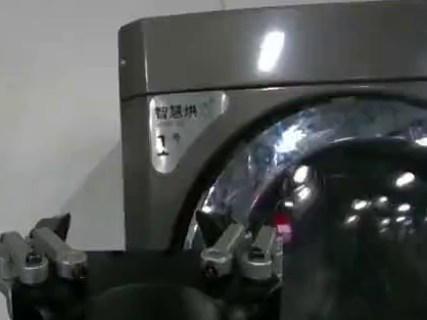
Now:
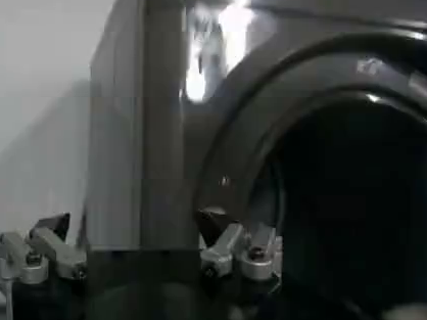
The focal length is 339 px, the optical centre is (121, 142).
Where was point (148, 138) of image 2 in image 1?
[128, 204]
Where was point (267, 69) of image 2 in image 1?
[223, 136]
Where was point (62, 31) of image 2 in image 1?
[96, 100]
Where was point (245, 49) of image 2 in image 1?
[203, 123]
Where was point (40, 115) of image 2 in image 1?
[81, 174]
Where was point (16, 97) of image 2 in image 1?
[61, 162]
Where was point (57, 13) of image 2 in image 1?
[91, 86]
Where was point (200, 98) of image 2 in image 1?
[166, 168]
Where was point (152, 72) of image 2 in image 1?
[127, 150]
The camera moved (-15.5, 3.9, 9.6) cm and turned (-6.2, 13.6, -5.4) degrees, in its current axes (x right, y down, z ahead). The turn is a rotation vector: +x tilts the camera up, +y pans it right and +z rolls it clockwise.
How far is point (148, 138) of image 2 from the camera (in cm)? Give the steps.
Same point in image 1: (128, 204)
Lens distortion: small
Without the rotation = (128, 204) rotated by (6.2, -13.6, 5.4) degrees = (43, 164)
Parallax in x = 43 - 148 = -105 px
Pixels from centre = 43 - 121 = -78 px
Depth = (focal length · move right - pixels from centre · move ahead) / parallax = (339 · (-15.5) - (-78) · 9.6) / (-105) = (-5254.5 - (-748.8)) / (-105) = -4505.7 / (-105) = 42.9 cm
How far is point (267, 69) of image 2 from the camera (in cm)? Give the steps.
Same point in image 1: (223, 136)
Lens distortion: small
Without the rotation = (223, 136) rotated by (6.2, -13.6, 5.4) degrees = (142, 106)
Parallax in x = 142 - 267 = -125 px
Pixels from centre = 142 - 121 = 21 px
Depth = (focal length · move right - pixels from centre · move ahead) / parallax = (339 · (-15.5) - 21 · 9.6) / (-125) = (-5254.5 - 201.6) / (-125) = -5456.1 / (-125) = 43.6 cm
